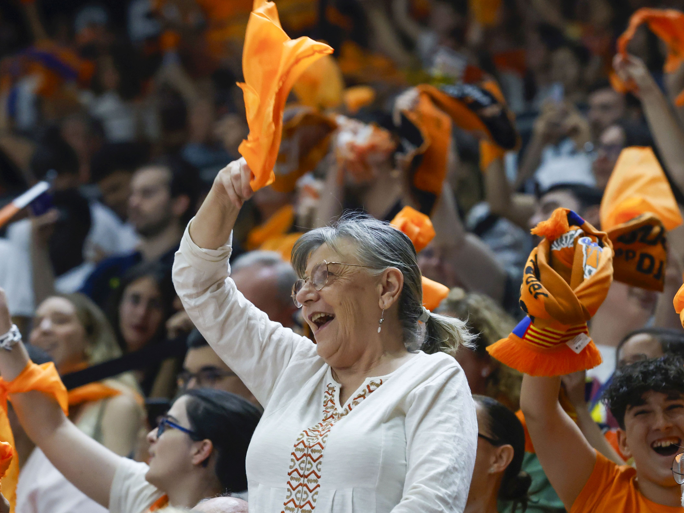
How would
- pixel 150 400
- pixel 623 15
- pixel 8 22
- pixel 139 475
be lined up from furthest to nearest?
pixel 8 22, pixel 623 15, pixel 150 400, pixel 139 475

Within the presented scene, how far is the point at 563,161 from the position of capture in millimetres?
10804

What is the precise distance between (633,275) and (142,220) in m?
5.12

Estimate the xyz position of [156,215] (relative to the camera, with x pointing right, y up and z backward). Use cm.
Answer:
(-86, 19, -1056)

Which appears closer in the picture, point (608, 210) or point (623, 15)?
point (608, 210)

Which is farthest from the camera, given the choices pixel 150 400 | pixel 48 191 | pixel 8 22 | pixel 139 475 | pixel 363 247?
pixel 8 22

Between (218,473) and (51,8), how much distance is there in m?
13.5

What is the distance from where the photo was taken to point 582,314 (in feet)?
15.7

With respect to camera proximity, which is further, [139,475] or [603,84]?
[603,84]

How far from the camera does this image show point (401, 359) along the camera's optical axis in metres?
4.52

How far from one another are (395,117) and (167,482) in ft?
9.81

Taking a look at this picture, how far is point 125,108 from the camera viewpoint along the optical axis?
15.4m

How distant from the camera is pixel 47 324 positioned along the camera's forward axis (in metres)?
8.46

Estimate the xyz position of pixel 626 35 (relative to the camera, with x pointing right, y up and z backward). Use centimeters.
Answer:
(103, 80, -829)

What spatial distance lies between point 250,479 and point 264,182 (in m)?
0.64

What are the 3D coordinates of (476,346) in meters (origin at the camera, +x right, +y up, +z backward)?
(0.35, -0.24, -6.02)

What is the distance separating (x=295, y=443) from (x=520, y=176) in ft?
22.0

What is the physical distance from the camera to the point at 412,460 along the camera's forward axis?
13.5 ft

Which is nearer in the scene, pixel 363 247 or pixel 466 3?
pixel 363 247

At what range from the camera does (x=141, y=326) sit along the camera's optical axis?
902cm

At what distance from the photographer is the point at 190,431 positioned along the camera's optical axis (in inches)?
230

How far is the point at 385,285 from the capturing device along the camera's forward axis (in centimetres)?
459

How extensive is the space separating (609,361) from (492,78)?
604 centimetres
